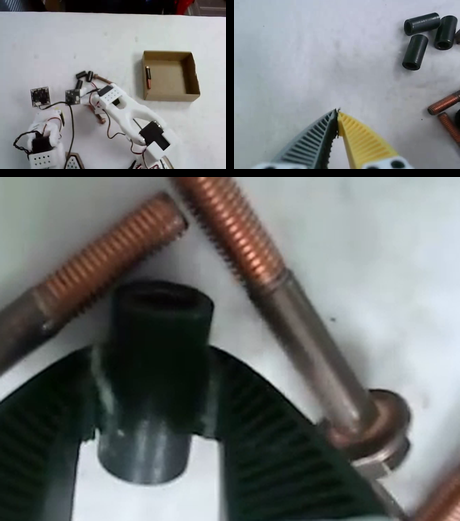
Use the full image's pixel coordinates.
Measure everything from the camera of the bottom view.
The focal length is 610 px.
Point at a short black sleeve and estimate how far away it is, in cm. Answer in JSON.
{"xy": [155, 332], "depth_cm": 11.5}
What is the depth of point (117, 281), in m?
0.14
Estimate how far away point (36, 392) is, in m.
0.12
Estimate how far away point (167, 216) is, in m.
0.13
